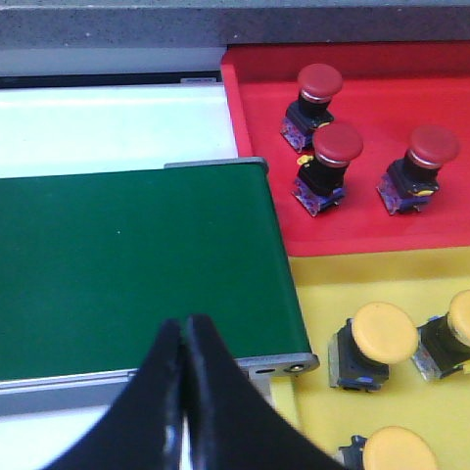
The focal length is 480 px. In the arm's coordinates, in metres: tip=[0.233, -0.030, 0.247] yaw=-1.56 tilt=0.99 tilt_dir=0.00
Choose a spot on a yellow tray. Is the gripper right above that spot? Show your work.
Yellow tray: pixel (451, 411)
Spot straight below the gripper: below the image
Gap right in the image ~ 0.178 m
Gap up in the image ~ 0.048 m
Image right, in the arm's axes = (cos(yaw), sin(yaw)) = (cos(-1.56), sin(-1.56)) = (0.011, -1.000)
Image up, in the arm's axes = (-sin(yaw), cos(yaw)) = (1.000, 0.011)
Move = gap right * image right + gap up * image up = 0.178 * (0.011, -1.000) + 0.048 * (1.000, 0.011) = (0.050, -0.177) m
Target = tip + move = (0.233, -0.030) + (0.050, -0.177) = (0.283, -0.207) m
Length of the move = sqrt(0.050**2 + (-0.177)**2) = 0.184 m
Lined up (within 0.02 m)? 0.184 >= 0.02, so no
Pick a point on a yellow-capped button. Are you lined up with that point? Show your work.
Yellow-capped button: pixel (384, 332)
Spot straight below the gripper: below the image
Gap right in the image ~ 0.113 m
Gap up in the image ~ 0.073 m
Image right, in the arm's axes = (cos(yaw), sin(yaw)) = (cos(-1.56), sin(-1.56)) = (0.011, -1.000)
Image up, in the arm's axes = (-sin(yaw), cos(yaw)) = (1.000, 0.011)
Move = gap right * image right + gap up * image up = 0.113 * (0.011, -1.000) + 0.073 * (1.000, 0.011) = (0.074, -0.112) m
Target = tip + move = (0.233, -0.030) + (0.074, -0.112) = (0.307, -0.142) m
Length of the move = sqrt(0.074**2 + (-0.112)**2) = 0.134 m
Lined up (within 0.02 m)? 0.134 >= 0.02, so no
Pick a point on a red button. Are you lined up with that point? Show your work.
Red button: pixel (320, 80)
Spot straight below the gripper: below the image
Gap right in the image ~ 0.114 m
Gap up in the image ~ 0.295 m
Image right, in the arm's axes = (cos(yaw), sin(yaw)) = (cos(-1.56), sin(-1.56)) = (0.011, -1.000)
Image up, in the arm's axes = (-sin(yaw), cos(yaw)) = (1.000, 0.011)
Move = gap right * image right + gap up * image up = 0.114 * (0.011, -1.000) + 0.295 * (1.000, 0.011) = (0.296, -0.111) m
Target = tip + move = (0.233, -0.030) + (0.296, -0.111) = (0.529, -0.141) m
Length of the move = sqrt(0.296**2 + (-0.111)**2) = 0.316 m
Lined up (within 0.02 m)? 0.316 >= 0.02, so no
